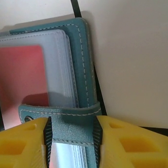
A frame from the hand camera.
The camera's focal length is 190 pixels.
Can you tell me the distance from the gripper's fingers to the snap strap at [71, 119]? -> Around 4 millimetres
